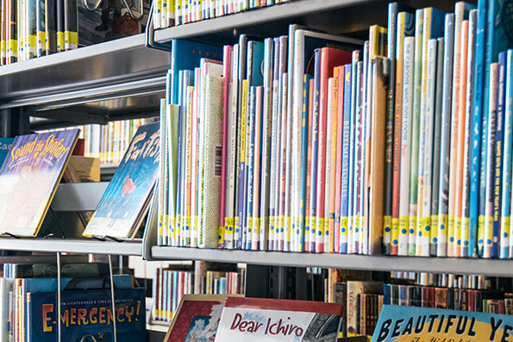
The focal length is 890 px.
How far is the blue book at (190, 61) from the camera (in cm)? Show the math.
Edges: (178, 39), (178, 103)
Physical size ≈ 9.9 cm
Size in the image = 103 - 39 = 64 px
Distance = focal length · physical size / size in the image = 890 · 9.9 / 64 = 137.7 cm
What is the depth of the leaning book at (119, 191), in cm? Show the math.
Edges: (159, 122), (97, 239)
Physical size ≈ 23.2 cm
Size in the image = √((159 - 97)² + (239 - 122)²) = 132 px
Distance = focal length · physical size / size in the image = 890 · 23.2 / 132 = 156.4 cm
